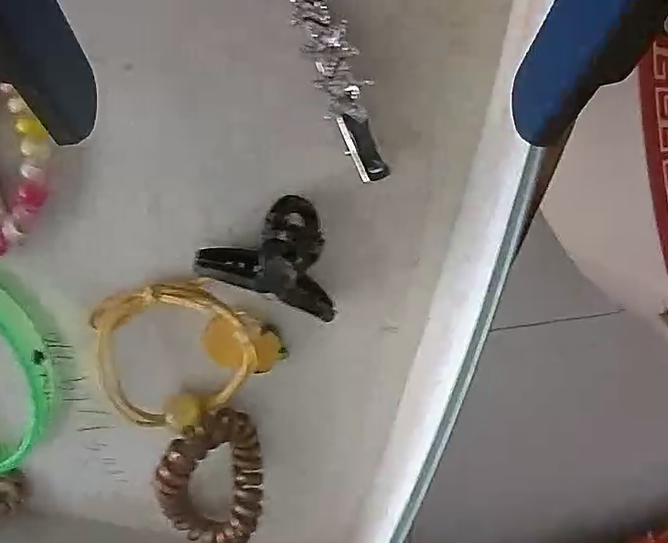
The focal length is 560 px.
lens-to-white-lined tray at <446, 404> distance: 16.2 cm
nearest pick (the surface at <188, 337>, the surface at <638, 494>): the surface at <188, 337>
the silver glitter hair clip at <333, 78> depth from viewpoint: 15.5 cm
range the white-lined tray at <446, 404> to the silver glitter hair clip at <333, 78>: 10.0 cm
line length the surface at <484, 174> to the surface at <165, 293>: 10.1 cm
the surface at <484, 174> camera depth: 16.3 cm
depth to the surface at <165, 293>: 16.1 cm
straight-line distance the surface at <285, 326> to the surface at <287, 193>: 4.2 cm
